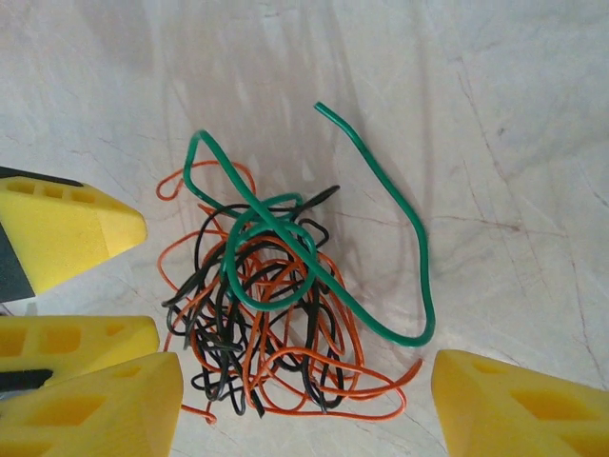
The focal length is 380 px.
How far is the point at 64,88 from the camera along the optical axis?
0.850ft

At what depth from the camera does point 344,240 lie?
0.517ft

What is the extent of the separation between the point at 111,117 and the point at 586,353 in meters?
0.26

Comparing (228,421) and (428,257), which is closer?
(428,257)

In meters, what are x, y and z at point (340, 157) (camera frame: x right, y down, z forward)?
(0.016, -0.029, 0.151)

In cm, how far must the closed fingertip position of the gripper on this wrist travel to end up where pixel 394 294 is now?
6.8

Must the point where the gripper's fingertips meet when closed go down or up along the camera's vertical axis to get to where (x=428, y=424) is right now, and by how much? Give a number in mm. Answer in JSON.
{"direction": "down", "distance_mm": 45}

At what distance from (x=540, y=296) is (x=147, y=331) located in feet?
0.42

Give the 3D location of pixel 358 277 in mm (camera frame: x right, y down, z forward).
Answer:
(25, 20, 157)

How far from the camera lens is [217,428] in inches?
9.39

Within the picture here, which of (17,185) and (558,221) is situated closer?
(558,221)

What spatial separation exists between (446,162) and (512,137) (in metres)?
0.02

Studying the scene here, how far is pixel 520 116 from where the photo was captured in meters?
0.11

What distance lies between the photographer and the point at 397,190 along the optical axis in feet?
0.46

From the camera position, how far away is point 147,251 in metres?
0.24

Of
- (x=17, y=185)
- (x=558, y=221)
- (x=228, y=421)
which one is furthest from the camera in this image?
(x=228, y=421)

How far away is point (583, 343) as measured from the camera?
0.382 ft

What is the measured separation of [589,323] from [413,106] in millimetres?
89

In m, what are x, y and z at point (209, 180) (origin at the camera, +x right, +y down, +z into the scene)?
(-0.047, -0.026, 0.196)

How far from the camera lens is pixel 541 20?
10.6cm

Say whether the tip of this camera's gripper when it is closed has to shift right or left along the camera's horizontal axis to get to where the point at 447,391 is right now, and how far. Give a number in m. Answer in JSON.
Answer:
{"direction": "right", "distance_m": 0.032}

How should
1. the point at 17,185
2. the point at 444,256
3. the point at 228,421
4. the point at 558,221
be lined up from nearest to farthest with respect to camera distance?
the point at 558,221 → the point at 444,256 → the point at 17,185 → the point at 228,421

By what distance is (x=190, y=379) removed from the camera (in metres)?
0.24

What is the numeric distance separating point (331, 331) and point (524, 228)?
0.09 m

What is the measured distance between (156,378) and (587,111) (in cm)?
13.2

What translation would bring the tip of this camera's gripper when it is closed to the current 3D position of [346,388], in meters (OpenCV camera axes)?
(0.020, 0.038, 0.078)

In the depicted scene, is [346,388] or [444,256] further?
[346,388]
